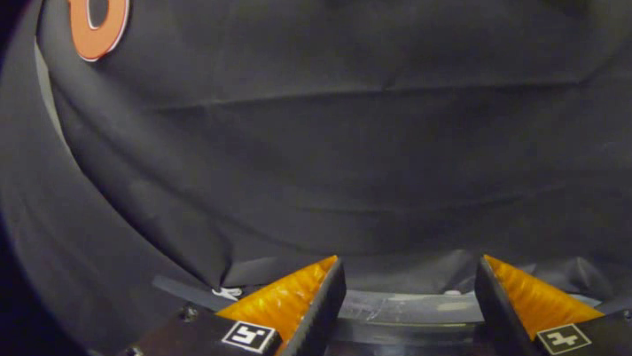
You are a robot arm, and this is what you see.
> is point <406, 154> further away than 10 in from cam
yes
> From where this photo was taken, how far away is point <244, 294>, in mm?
1125 mm
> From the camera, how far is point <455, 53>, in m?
0.306 m
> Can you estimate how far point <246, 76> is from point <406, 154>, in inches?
12.0 in
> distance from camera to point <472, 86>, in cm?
33.7 cm
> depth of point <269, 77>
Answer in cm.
40.7 cm
